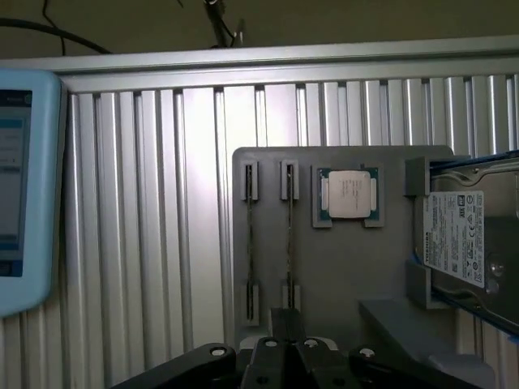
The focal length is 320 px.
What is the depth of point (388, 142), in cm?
30.6
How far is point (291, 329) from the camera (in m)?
0.12
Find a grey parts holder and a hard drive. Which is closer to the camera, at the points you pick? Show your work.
Grey parts holder: at (349, 262), depth ≈ 29.7 cm
Hard drive: at (465, 222), depth ≈ 21.5 cm
Comparison: 21.5 < 29.7
Closer: hard drive
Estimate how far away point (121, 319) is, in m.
0.31
